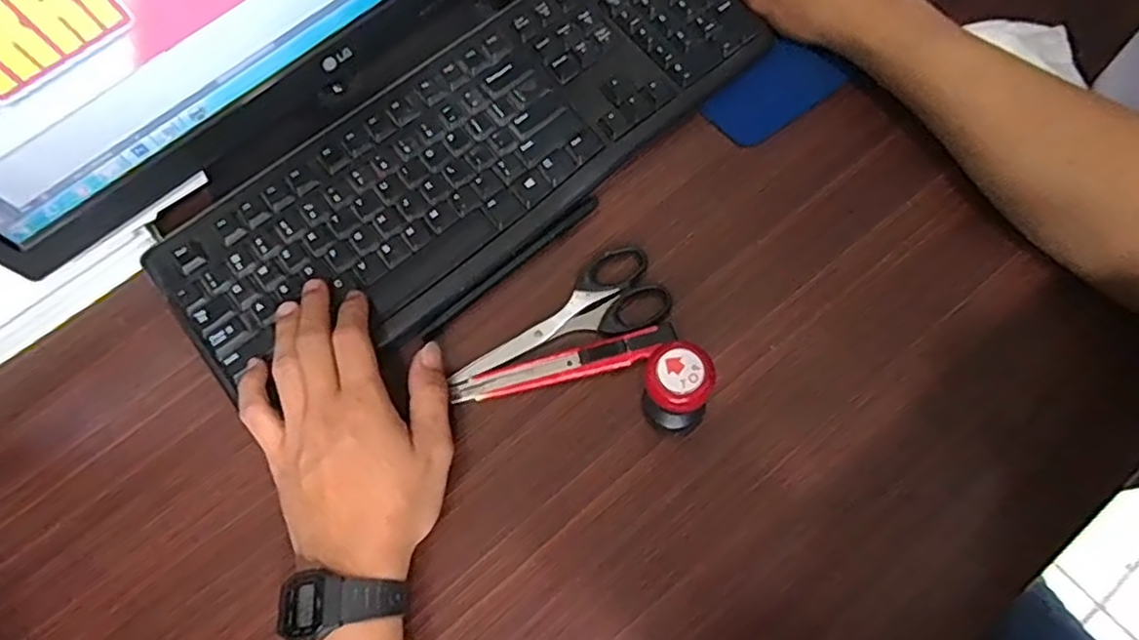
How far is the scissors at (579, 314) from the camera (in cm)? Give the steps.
Opposite edges: (452, 374), (671, 306)
Physical size across the view ~ 14.5 cm
Apparent size = sqrt((671 - 452)**2 + (374 - 306)**2) = 229 px
Focal length ~ 660 px
Depth = focal length * physical size / apparent size = 660 * 14.5 / 229 = 41.8 cm
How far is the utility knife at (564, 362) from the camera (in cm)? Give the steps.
Opposite edges: (452, 399), (677, 335)
Physical size across the view ~ 14.3 cm
Apparent size = sqrt((677 - 452)**2 + (399 - 335)**2) = 234 px
Depth = focal length * physical size / apparent size = 660 * 14.3 / 234 = 40.3 cm
